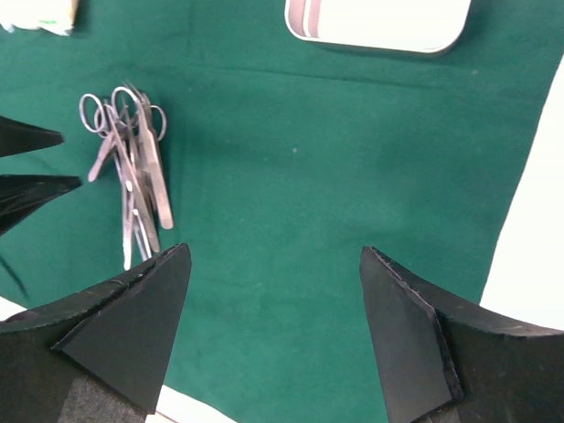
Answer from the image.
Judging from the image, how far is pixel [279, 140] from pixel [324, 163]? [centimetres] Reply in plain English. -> As the crow flies, pixel [279, 140] to pixel [324, 163] is 3.5 cm.
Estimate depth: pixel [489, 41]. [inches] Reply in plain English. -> Pixel [489, 41] lies at roughly 7.0 in from the camera.
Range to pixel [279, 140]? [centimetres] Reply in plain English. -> From the lens, pixel [279, 140] is about 24.1 cm away.
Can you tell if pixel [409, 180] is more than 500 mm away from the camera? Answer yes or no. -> no
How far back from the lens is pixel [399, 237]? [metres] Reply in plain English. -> The distance between the lens and pixel [399, 237] is 0.224 m.
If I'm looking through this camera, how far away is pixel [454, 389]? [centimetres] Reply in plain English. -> The camera sees pixel [454, 389] at a depth of 6.5 cm.
